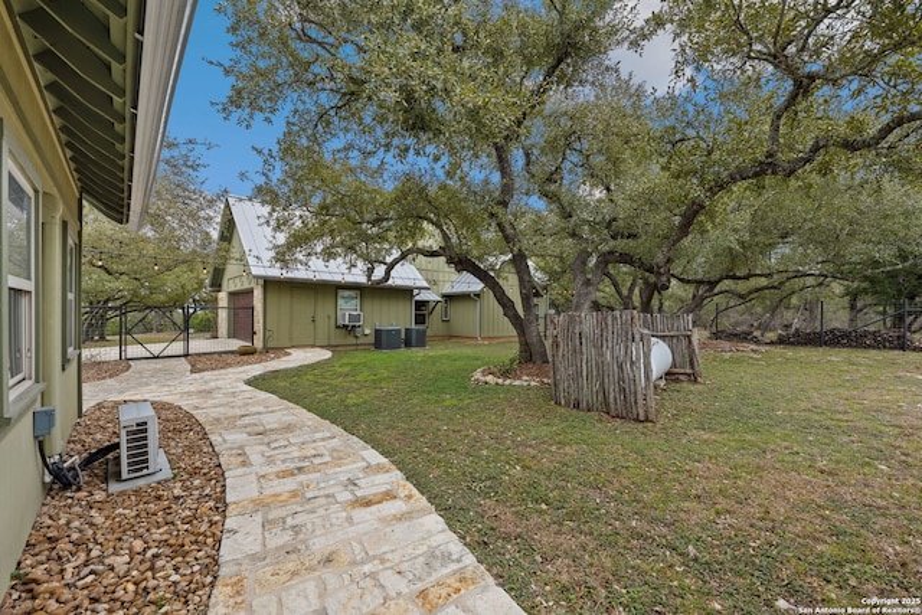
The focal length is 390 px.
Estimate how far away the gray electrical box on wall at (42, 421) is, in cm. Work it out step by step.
Edge pixels: (41, 407), (41, 438)
True span ≈ 21.5 cm
Apparent span = 438 - 407 = 31 px
Depth = focal length × true span / apparent span = 390 × 21.5 / 31 = 270.5 cm
